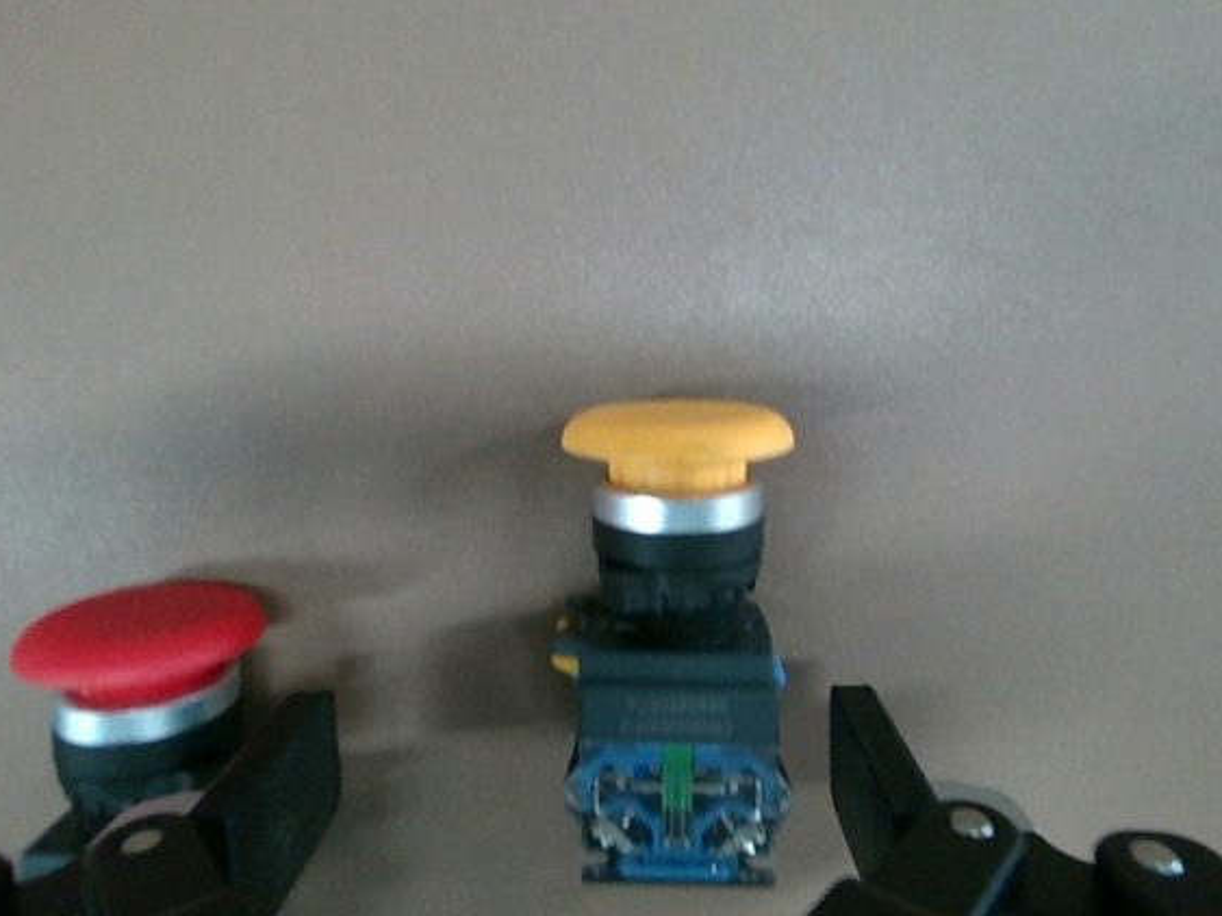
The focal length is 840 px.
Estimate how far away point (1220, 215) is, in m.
0.163
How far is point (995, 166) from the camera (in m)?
0.163
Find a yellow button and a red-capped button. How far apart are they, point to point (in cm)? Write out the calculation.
Yellow button: at (665, 448), depth ≈ 14.0 cm
Red-capped button: at (135, 645), depth ≈ 14.3 cm
Offset across the image ≈ 9.7 cm
Depth offset = 14.3 − 14.0 = 0.3 cm
Total distance = √(offset across the image² + depth offset²) = √(9.7² + 0.3²) = 9.7 cm
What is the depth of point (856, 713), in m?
0.137
